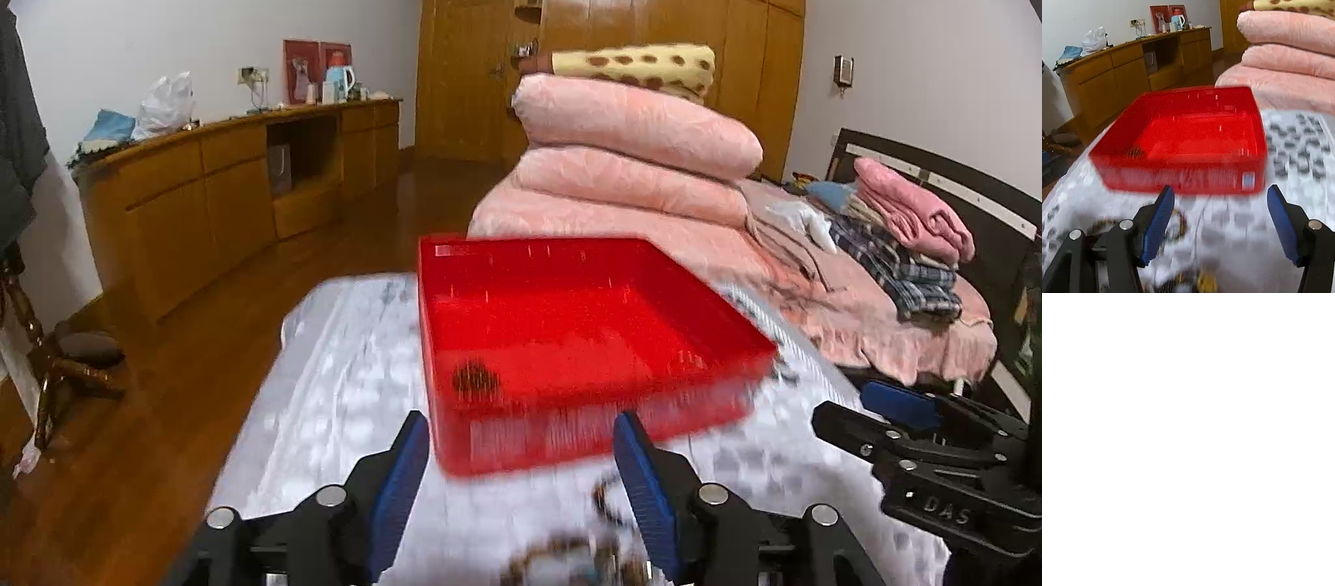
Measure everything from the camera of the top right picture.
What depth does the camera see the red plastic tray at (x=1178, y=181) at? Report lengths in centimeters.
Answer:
22.6
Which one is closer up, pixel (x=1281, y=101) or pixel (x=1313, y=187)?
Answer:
pixel (x=1313, y=187)
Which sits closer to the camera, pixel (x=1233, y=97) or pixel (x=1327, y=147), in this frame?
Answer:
pixel (x=1327, y=147)
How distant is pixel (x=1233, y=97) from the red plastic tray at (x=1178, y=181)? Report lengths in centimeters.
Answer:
23.4
